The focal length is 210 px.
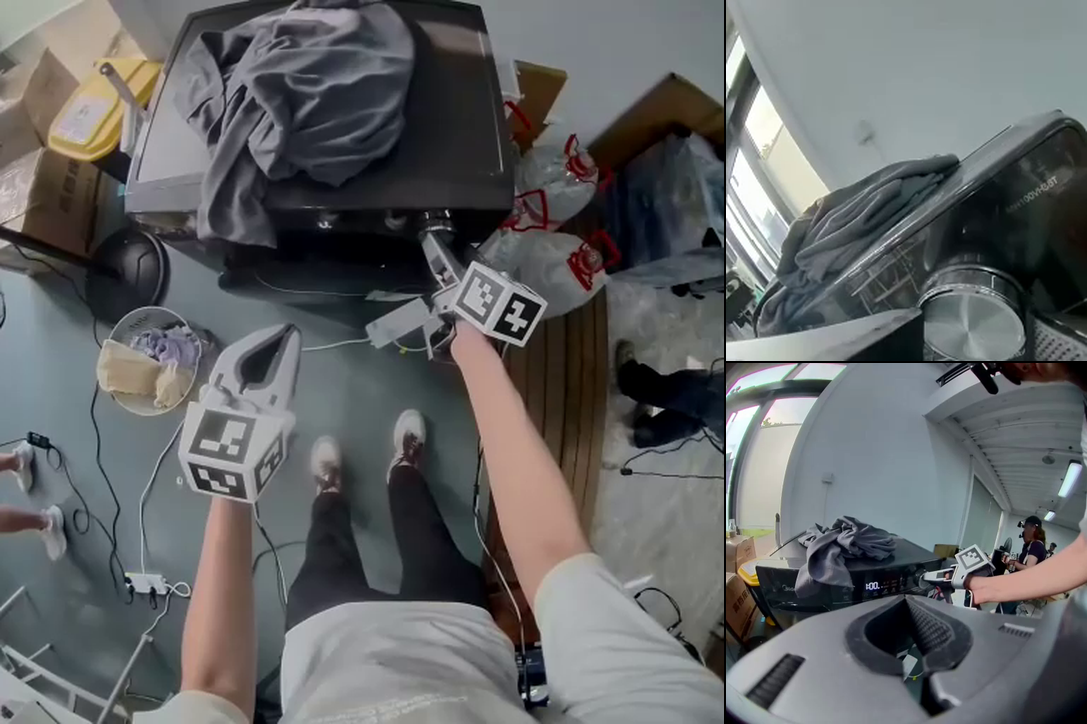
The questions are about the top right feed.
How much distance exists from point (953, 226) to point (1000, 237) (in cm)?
2.6

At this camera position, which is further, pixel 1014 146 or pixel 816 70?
pixel 816 70

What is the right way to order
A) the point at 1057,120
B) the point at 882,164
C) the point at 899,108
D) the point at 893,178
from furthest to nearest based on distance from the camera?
the point at 882,164 > the point at 899,108 > the point at 893,178 > the point at 1057,120

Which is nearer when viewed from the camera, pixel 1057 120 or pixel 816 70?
pixel 1057 120

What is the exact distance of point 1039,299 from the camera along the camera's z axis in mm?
94

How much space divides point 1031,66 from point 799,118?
109.1 centimetres

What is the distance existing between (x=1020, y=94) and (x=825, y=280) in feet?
2.545

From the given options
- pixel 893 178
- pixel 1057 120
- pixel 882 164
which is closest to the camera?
pixel 1057 120

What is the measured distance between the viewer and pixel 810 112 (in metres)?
1.058

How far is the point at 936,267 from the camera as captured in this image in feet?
0.377

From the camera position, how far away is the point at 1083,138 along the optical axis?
7.0cm

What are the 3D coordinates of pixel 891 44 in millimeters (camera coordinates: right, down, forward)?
(-86, -549, 813)

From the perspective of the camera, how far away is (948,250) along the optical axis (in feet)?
0.358

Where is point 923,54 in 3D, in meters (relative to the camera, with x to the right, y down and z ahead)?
(0.042, -0.489, 0.769)

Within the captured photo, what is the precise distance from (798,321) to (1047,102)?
2.811 ft

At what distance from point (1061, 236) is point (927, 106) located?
2.624ft

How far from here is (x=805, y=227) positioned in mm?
290

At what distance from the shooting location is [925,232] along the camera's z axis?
11.1 cm

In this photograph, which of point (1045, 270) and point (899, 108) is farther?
point (899, 108)

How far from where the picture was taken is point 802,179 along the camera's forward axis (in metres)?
1.694

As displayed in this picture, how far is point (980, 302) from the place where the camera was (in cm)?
7.9

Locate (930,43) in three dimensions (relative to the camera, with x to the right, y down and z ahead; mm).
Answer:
(63, -528, 747)

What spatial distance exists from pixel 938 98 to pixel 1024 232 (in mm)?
781
